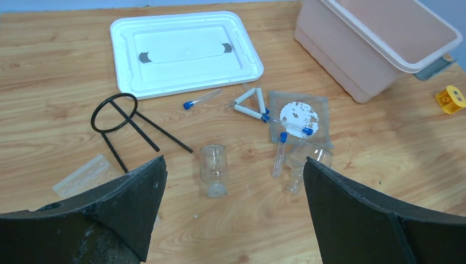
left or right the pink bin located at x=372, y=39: right
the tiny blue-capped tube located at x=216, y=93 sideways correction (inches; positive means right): -1.7
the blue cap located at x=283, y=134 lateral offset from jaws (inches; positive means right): 3.4
